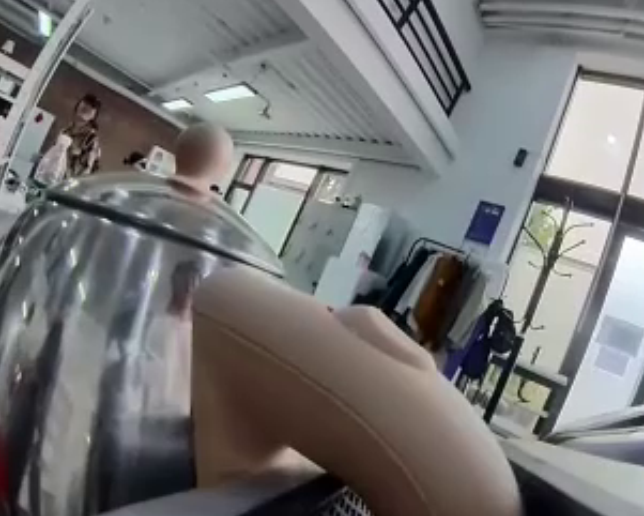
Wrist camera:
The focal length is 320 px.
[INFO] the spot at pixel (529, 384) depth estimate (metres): 2.4
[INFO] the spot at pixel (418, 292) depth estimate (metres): 2.9
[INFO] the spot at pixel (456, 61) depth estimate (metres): 3.4
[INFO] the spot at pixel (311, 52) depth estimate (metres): 3.1
